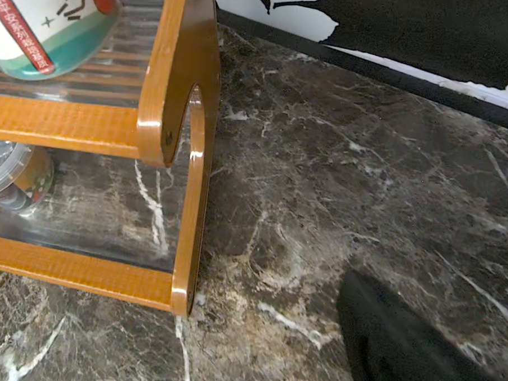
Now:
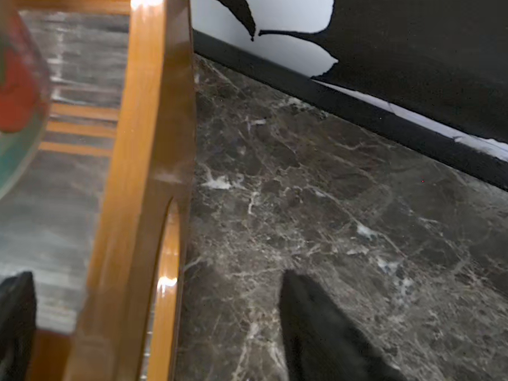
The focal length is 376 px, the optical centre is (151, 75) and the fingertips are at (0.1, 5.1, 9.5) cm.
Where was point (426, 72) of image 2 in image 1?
[408, 25]
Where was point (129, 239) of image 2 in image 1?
[170, 51]
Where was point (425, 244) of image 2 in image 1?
[405, 155]
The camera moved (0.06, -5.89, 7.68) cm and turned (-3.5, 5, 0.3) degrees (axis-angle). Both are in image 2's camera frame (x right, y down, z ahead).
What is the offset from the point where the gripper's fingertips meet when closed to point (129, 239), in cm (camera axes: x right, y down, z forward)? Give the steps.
Match in image 1: (170, 51)
Lens distortion: small
With the camera's turn undone = (170, 51) rotated by (3.5, -5, -0.3) degrees = (137, 28)
Parallax in y = 28 - 239 = -211 px
Pixels from centre = 28 - 75 = -47 px
Depth = (focal length · move down - pixels from centre · move ahead) / parallax = (376 · (-5.89) - (-47) · 7.68) / (-211) = (-2214.64 - (-360.96)) / (-211) = -1853.68 / (-211) = 8.8 cm
Right of the camera ≈ -0.5 cm
Down from the camera ≈ 3.6 cm
From the fingertips = (right, down, depth) - fingertips = (-0.5, 3.6, 8.8) - (0.1, 5.1, 9.5) = (-0.6, -1.5, -0.7) cm
If I closed now, would that point be between the fingertips? maybe
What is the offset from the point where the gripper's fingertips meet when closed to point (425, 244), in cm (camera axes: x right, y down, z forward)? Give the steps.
Match in image 1: (405, 155)
Lens distortion: small
With the camera's turn undone = (405, 155) rotated by (3.5, -5, -0.3) degrees = (358, 127)
Parallax in y = 127 - 244 = -117 px
Pixels from centre = 127 - 75 = 52 px
Depth = (focal length · move down - pixels from centre · move ahead) / parallax = (376 · (-5.89) - 52 · 7.68) / (-117) = (-2214.64 - 399.36) / (-117) = -2614 / (-117) = 22.3 cm
Right of the camera ≈ 16.3 cm
Down from the camera ≈ 9.4 cm
From the fingertips = (right, down, depth) - fingertips = (16.3, 9.4, 22.3) - (0.1, 5.1, 9.5) = (16.2, 4.3, 12.8) cm
If I closed now, would that point be between the fingertips? no
